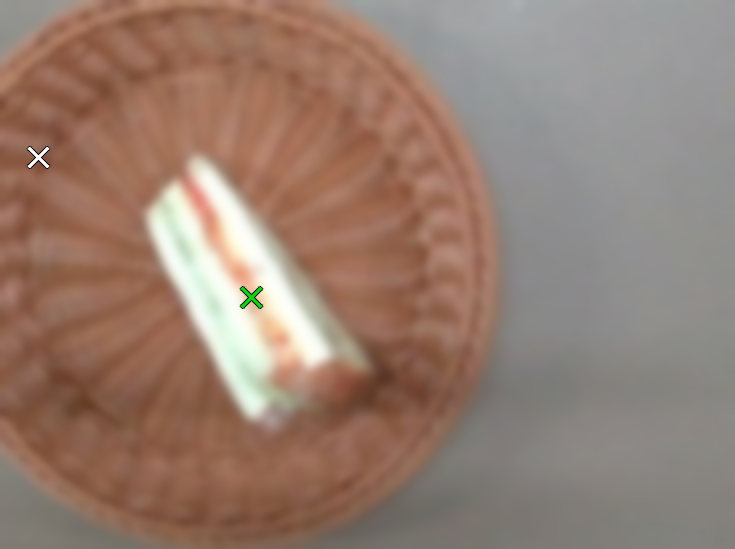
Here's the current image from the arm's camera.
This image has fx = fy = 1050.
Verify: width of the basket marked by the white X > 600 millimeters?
No.
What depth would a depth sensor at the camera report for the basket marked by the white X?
Roughly 561 millimeters from the viewpoint.
